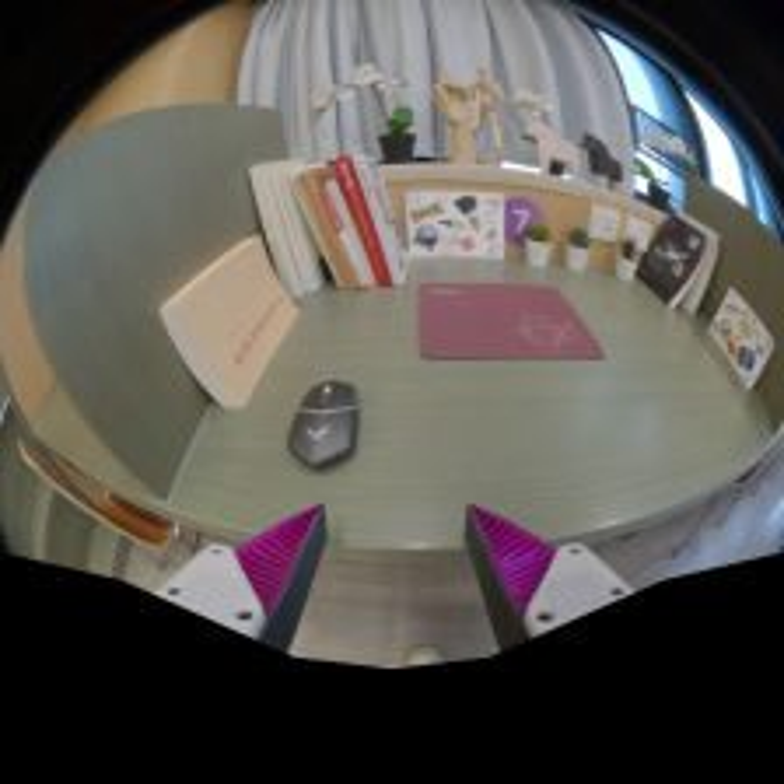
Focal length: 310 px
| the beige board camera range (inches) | 13.2 |
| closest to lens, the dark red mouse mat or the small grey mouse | small grey mouse |
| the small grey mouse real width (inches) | 2.5 |
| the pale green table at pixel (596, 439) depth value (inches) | 10.3 |
